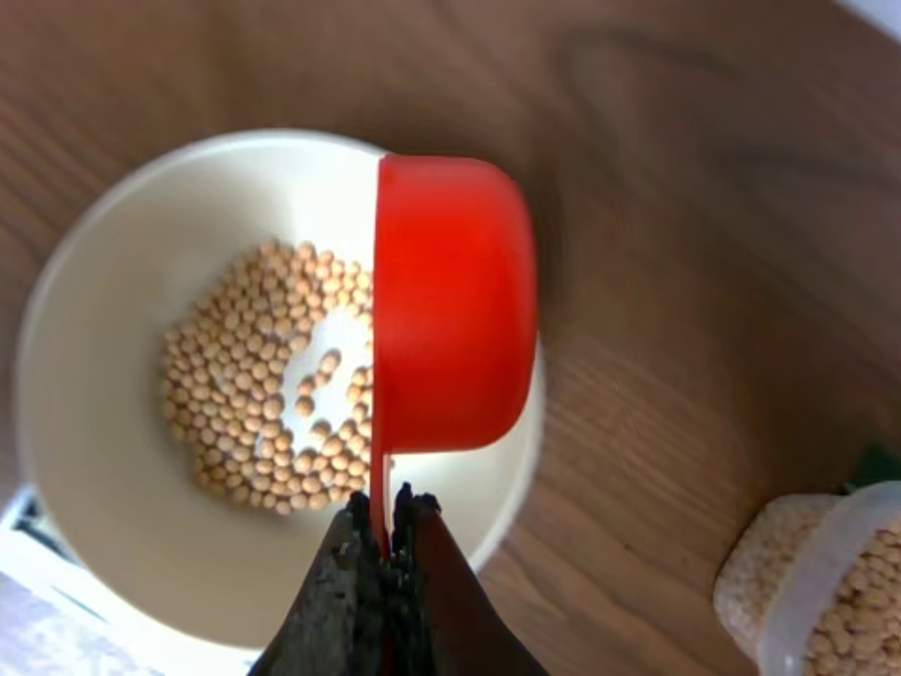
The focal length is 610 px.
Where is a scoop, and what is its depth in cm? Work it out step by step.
Pixel: (457, 288)
Endpoints: (374, 354), (534, 356)
Span in the image = √((534 − 374)² + (356 − 354)²) = 160 px
Physical span ≈ 2.6 cm
Depth = focal length × physical span ÷ span in the image = 610 × 2.6 ÷ 160 = 9.9 cm
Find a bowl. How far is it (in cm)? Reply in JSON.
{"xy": [201, 560], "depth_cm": 22.2}
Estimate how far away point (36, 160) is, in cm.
29.2
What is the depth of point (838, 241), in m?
0.314
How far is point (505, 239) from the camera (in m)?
0.098
